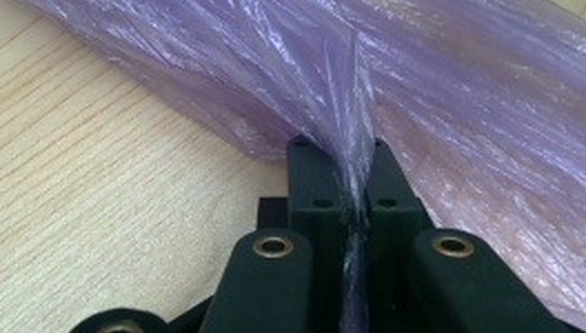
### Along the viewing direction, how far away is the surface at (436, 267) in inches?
2.7 inches

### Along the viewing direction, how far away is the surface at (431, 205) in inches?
3.9 inches

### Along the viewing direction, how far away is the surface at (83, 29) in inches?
4.9 inches

